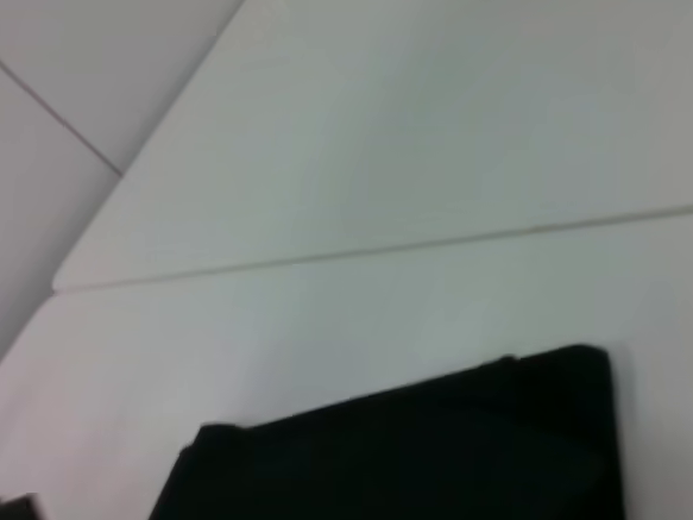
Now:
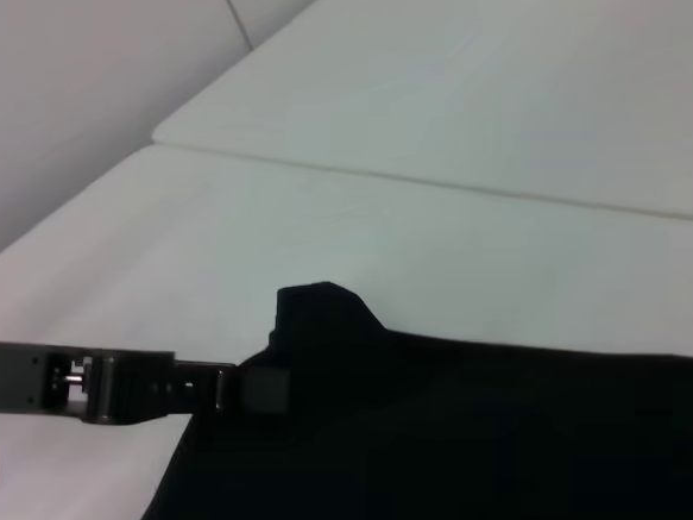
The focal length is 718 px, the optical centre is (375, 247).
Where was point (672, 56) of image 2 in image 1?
[440, 95]
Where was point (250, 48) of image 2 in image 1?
[119, 171]
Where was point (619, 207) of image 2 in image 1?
[417, 243]
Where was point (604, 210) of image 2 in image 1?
[406, 249]
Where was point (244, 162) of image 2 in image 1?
[132, 287]
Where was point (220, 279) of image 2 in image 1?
[130, 403]
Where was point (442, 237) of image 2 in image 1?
[295, 309]
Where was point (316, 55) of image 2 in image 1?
[175, 165]
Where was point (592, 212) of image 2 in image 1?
[398, 253]
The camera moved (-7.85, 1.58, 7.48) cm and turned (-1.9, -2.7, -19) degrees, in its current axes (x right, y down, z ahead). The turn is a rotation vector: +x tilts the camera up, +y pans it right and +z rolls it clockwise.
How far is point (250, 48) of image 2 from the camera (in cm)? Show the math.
Same point in image 1: (119, 171)
Lens distortion: small
Without the rotation = (119, 171) rotated by (1.9, 2.7, 19) degrees = (197, 75)
Parallax in x = 197 - 250 = -53 px
Pixels from centre = 197 - 375 = -178 px
Depth = (focal length × move right - pixels from centre × move ahead) / parallax = (718 × (-7.85) - (-178) × 7.48) / (-53) = (-5636.3 - (-1331.44)) / (-53) = -4304.86 / (-53) = 81.2 cm
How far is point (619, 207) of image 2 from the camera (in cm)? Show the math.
Same point in image 1: (417, 243)
Lens distortion: small
Without the rotation = (417, 243) rotated by (1.9, 2.7, 19) degrees = (453, 239)
Parallax in x = 453 - 619 = -166 px
Pixels from centre = 453 - 375 = 78 px
Depth = (focal length × move right - pixels from centre × move ahead) / parallax = (718 × (-7.85) - 78 × 7.48) / (-166) = (-5636.3 - 583.44) / (-166) = -6219.74 / (-166) = 37.5 cm
